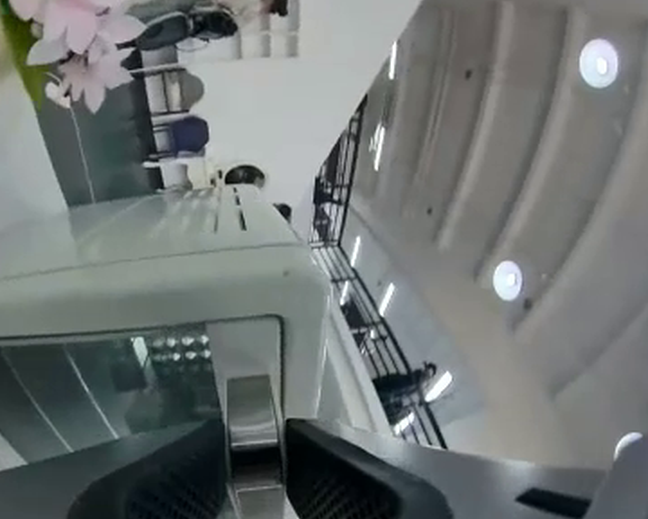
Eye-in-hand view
Q: The surface at (261, 184) and the surface at (69, 148): which is further from the camera?
A: surface at (261, 184)
Q: What's the distance to the surface at (317, 229) from the camera position, in meters? Digits only.
A: 6.46
Q: I want to know how far the surface at (409, 72) is from the camera. [meters] Digits only.
A: 6.53
Q: In this picture, how far from the camera is the surface at (393, 130), in meters? Digits only.
A: 7.49
Q: What's the range from the camera to the surface at (396, 67), in meters? Digits only.
A: 6.74
Q: From this vantage point, how far off is the surface at (488, 406), in meters? Digits only.
A: 4.04
Q: What's the spatial distance between the surface at (488, 406) and the surface at (409, 72), in meters? Digits only.
A: 7.56
